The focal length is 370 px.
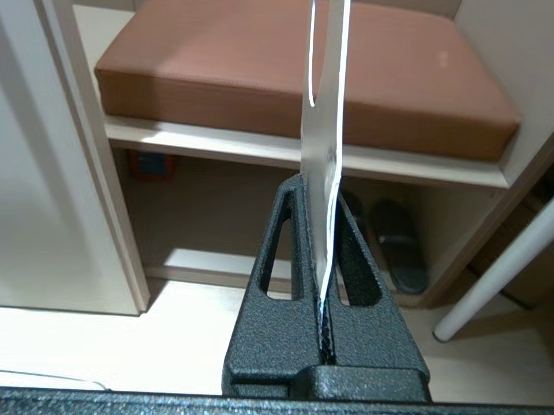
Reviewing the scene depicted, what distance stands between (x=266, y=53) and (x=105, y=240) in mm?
421

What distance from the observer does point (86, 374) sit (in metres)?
0.74

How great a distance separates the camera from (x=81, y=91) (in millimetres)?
446

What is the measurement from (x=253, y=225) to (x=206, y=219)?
12.0cm

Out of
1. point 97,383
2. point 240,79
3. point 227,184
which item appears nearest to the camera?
point 240,79

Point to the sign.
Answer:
(325, 132)

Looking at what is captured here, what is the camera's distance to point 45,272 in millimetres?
706

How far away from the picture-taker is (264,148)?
0.62m

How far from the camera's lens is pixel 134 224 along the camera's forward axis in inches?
36.35

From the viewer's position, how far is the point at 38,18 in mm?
369

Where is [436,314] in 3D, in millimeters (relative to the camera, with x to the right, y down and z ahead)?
(393, 264, 922)

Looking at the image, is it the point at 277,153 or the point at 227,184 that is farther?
the point at 227,184

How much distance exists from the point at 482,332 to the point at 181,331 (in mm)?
720

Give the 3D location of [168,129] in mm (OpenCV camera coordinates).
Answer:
(-182, -131, 621)

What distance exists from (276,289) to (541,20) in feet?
2.34

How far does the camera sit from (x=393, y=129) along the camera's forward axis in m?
0.62

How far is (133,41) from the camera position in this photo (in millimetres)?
617

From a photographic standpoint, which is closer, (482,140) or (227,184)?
(482,140)
